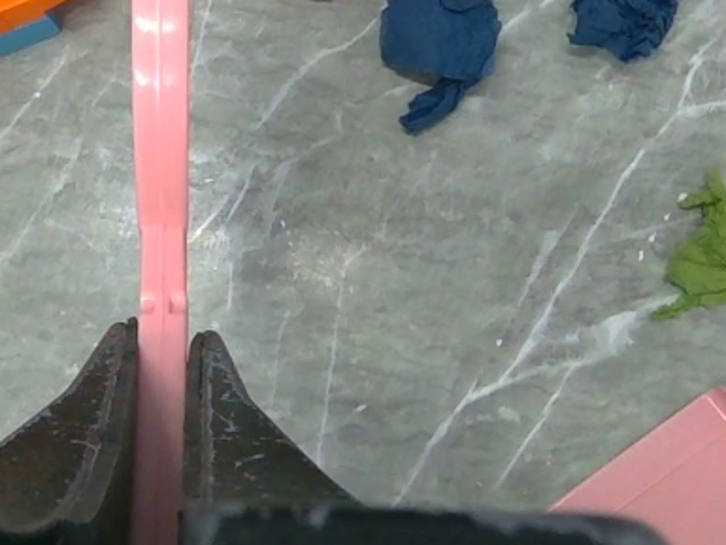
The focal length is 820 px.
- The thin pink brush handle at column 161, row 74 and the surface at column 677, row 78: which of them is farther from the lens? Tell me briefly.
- Probably the surface at column 677, row 78.
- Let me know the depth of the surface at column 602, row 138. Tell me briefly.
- 36.2cm or so.
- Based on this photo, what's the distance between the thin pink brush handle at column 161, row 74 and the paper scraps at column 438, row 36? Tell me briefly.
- About 24.6cm, straight-line.
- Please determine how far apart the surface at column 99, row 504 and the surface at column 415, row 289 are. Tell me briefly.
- It's about 28.6cm.
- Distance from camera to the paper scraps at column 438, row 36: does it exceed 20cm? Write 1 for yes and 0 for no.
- 1
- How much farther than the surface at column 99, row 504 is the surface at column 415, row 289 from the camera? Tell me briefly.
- 28.2cm farther.
